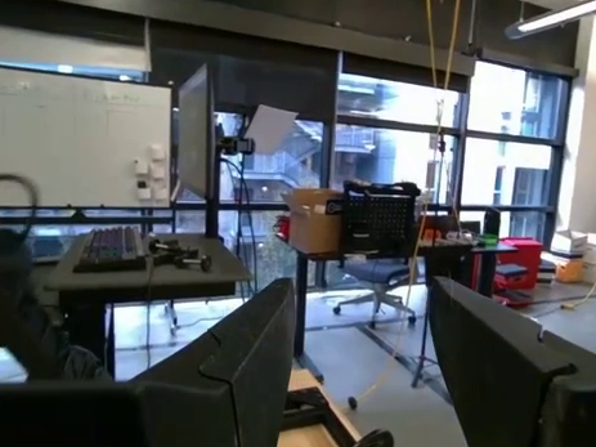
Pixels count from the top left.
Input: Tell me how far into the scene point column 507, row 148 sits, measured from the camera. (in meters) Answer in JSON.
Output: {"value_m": 4.667}
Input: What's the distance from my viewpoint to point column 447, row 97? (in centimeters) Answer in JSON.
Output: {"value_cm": 417.5}
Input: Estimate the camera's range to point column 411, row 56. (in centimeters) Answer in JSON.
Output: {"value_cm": 386.2}
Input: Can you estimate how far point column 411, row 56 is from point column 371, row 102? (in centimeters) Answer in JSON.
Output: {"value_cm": 58.7}
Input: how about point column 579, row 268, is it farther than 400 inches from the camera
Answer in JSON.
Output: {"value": false}
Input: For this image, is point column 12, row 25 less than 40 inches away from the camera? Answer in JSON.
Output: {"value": false}
